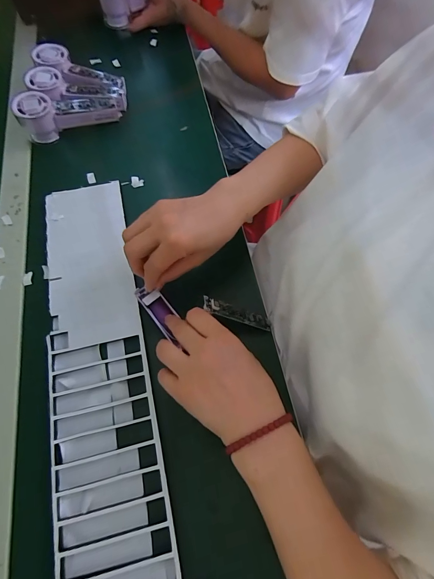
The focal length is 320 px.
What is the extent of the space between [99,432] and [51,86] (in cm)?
50.6

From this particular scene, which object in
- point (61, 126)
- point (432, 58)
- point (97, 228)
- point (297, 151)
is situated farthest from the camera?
point (61, 126)

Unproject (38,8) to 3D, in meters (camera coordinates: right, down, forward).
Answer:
(-0.353, -0.556, 0.584)

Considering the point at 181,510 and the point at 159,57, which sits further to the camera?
the point at 159,57

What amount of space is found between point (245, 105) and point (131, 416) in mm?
691

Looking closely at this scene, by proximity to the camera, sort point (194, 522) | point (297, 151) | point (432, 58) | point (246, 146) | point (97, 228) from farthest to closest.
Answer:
point (246, 146) > point (97, 228) > point (297, 151) > point (194, 522) > point (432, 58)

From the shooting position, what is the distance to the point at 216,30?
24.07 inches

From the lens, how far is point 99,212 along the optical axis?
45.4cm

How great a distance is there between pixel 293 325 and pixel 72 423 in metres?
0.259

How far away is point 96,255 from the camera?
428 millimetres

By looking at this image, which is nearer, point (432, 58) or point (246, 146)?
point (432, 58)

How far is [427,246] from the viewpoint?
0.651ft

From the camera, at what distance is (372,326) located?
23.6 cm

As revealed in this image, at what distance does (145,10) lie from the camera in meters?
0.577

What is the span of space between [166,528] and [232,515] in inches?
2.52

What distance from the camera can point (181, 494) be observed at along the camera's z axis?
333mm

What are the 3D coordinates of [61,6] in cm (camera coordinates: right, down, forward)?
(-30.5, -55.8, 58.1)

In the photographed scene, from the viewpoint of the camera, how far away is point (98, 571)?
0.315m

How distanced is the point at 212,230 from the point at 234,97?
1.809ft

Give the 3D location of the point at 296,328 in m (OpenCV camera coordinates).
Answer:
(0.082, 0.039, 0.333)

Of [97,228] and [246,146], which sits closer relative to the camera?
[97,228]

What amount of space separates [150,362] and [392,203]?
292 mm

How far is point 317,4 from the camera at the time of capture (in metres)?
0.443
